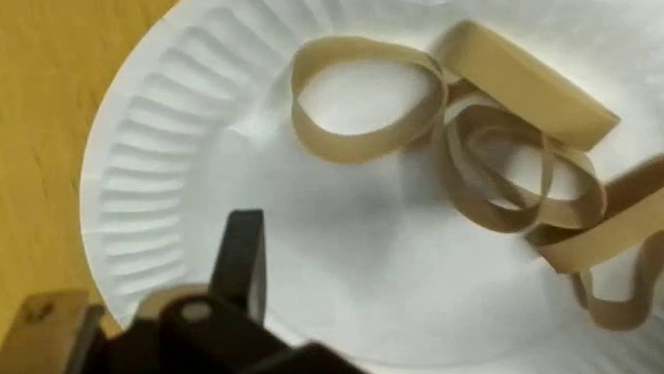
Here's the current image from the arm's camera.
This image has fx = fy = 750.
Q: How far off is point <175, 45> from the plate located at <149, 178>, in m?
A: 0.049 m
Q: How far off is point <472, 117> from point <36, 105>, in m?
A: 0.135 m
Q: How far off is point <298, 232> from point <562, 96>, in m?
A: 0.100 m
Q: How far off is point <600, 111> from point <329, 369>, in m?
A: 0.150 m
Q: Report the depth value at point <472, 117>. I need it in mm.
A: 229 mm
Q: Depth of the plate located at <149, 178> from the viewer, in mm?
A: 242 mm
